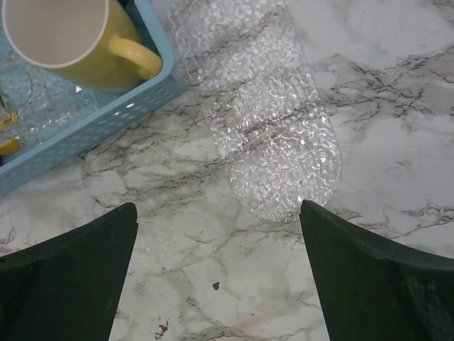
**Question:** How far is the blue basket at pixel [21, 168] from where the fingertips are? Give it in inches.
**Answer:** 8 in

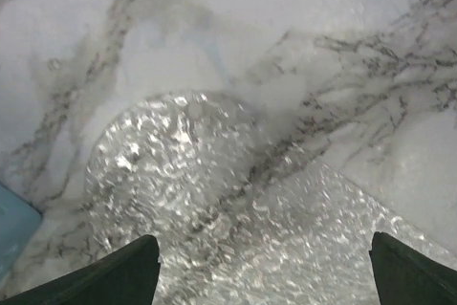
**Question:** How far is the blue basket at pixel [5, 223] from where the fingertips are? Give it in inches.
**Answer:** 5 in

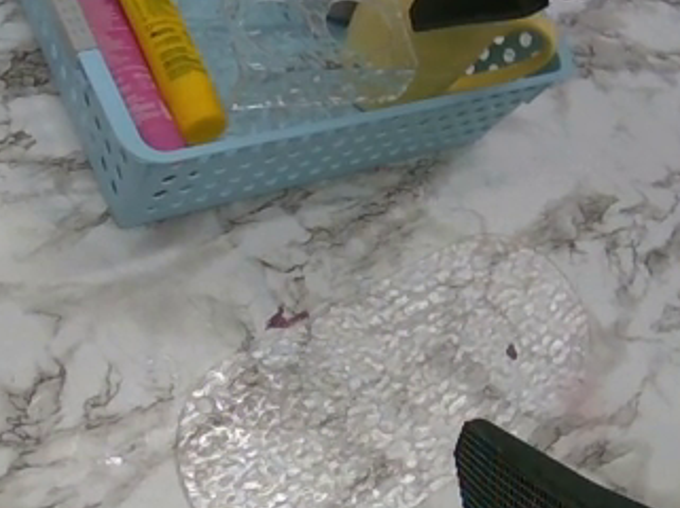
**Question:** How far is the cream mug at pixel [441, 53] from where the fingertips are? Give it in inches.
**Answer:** 15 in

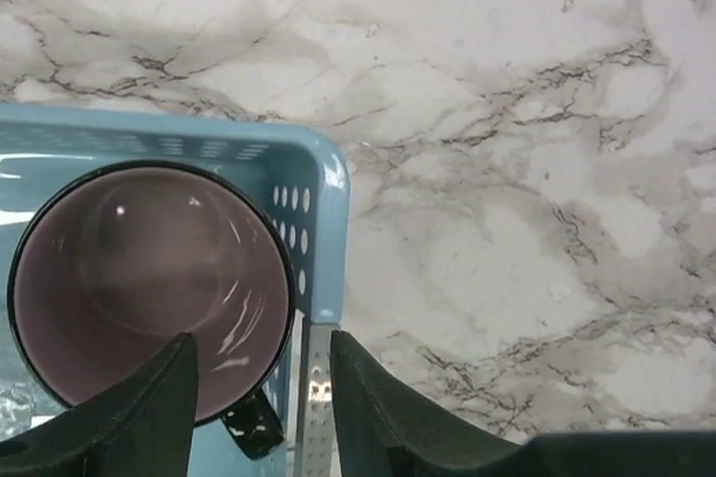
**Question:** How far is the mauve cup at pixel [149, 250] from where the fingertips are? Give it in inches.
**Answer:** 5 in

